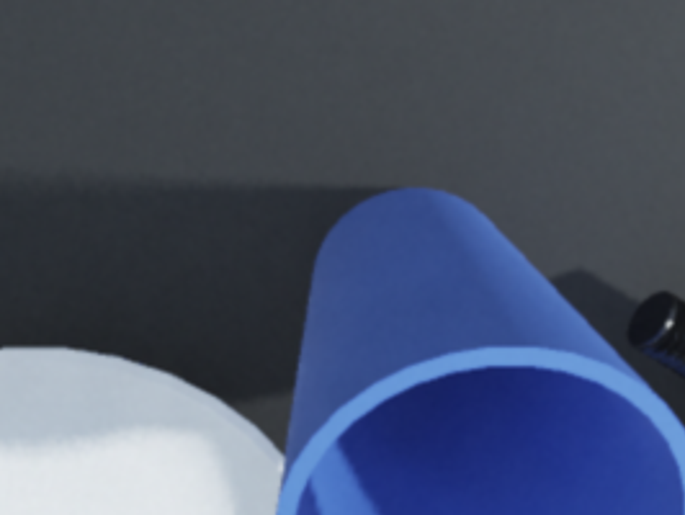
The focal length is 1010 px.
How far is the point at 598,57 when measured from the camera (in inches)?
9.34

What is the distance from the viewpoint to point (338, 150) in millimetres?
241

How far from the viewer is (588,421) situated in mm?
198

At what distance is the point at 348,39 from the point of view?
232 millimetres

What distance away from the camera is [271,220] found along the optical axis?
0.809 ft

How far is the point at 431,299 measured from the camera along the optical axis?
0.555ft

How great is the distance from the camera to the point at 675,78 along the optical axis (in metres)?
0.24

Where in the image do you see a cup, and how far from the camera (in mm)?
[464,451], 226 mm

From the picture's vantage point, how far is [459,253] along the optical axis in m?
0.19
